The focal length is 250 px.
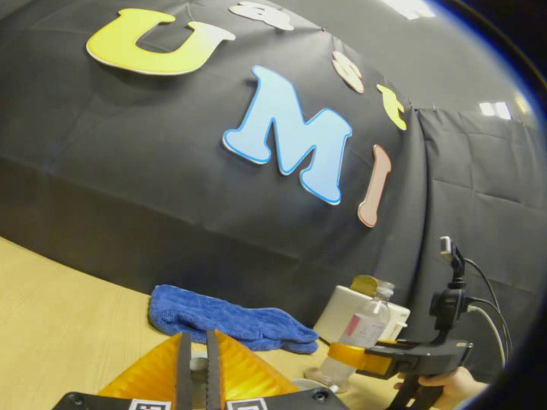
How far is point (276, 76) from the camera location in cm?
62.6

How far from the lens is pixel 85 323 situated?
0.20 m

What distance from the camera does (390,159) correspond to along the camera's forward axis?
92.1 cm

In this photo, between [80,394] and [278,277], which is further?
[278,277]

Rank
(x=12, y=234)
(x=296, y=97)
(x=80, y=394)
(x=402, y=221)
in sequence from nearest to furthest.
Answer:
(x=80, y=394) < (x=12, y=234) < (x=296, y=97) < (x=402, y=221)

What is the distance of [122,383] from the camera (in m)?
0.06

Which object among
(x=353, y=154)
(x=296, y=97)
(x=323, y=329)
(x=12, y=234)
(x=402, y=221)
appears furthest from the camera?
(x=402, y=221)

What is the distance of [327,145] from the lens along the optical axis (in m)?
0.70

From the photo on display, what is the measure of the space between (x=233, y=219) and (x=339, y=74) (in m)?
0.78

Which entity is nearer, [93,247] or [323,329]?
[93,247]

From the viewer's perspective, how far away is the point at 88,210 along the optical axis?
35.8 centimetres

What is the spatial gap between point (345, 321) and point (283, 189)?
411mm

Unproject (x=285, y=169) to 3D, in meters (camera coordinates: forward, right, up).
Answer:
(0.603, 0.032, 0.099)

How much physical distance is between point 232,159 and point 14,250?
20.40 inches

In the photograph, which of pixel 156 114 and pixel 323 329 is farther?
pixel 323 329

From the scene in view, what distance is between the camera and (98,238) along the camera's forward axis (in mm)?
368

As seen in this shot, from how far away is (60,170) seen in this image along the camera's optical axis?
327 mm

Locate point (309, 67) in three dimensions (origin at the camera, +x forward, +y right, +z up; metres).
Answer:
(0.720, 0.170, 0.532)

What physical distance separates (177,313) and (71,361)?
19.6cm

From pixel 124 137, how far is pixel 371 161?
0.78 m

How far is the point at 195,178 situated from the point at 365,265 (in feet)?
2.13

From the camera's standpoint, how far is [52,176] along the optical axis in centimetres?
31.7

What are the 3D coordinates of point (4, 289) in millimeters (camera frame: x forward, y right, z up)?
(144, -332, -119)
